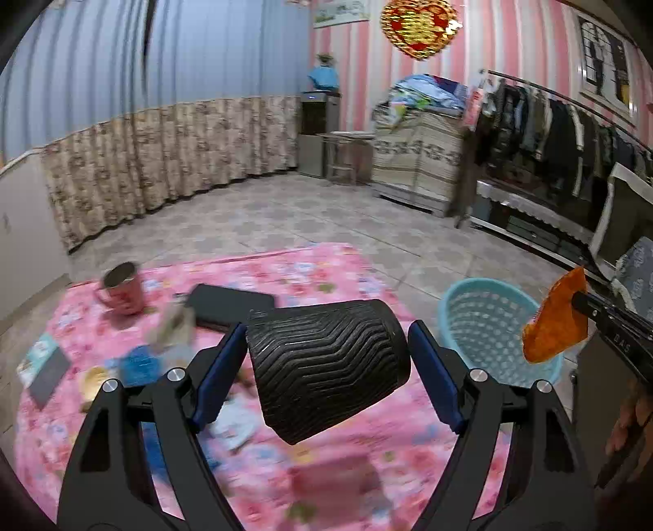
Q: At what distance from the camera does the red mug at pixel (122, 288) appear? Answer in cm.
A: ~29.1 cm
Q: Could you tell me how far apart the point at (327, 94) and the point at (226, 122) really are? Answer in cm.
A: ~111.1 cm
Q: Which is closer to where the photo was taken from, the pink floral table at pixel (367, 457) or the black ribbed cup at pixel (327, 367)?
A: the black ribbed cup
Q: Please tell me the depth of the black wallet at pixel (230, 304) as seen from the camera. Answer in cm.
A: ~35.4 cm
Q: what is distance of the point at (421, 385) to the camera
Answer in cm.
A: ~26.6 cm
